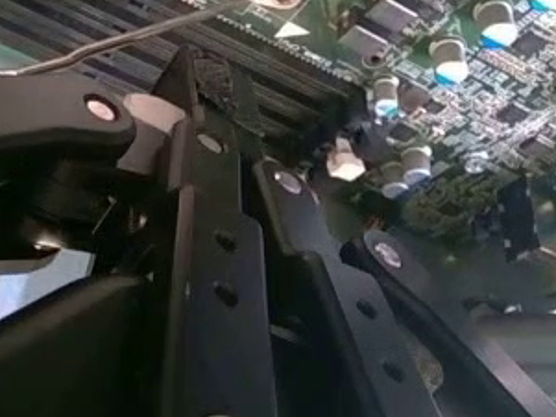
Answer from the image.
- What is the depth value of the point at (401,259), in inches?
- It's roughly 4.9 in from the lens.
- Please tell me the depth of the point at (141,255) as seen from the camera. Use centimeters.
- Depth: 9.9 cm.
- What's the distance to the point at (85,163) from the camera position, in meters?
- Maybe 0.104 m.
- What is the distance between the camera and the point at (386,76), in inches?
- Around 7.7 in.
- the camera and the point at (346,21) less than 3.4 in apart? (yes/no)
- no
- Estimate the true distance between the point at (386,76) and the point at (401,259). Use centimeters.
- Straight line: 8.4 cm.
